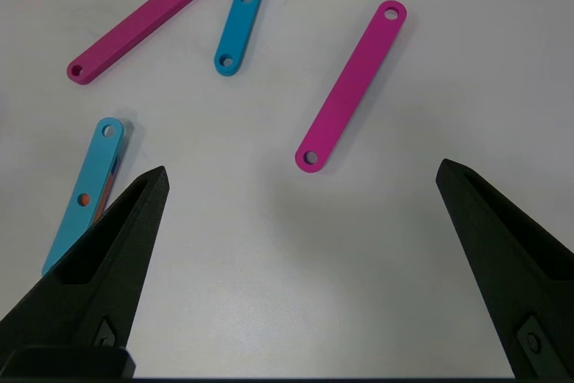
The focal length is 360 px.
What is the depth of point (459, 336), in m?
0.215
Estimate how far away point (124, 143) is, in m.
0.258
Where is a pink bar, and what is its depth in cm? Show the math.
Location: (372, 49)
Endpoints: (338, 79), (364, 94)
Apparent size = √((364 − 338)² + (94 − 79)²) = 30 px
Actual size ≈ 2.0 cm
Distance from the camera = focal length × actual size / apparent size = 360 × 2.0 / 30 = 24.0 cm
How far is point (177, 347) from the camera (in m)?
0.232
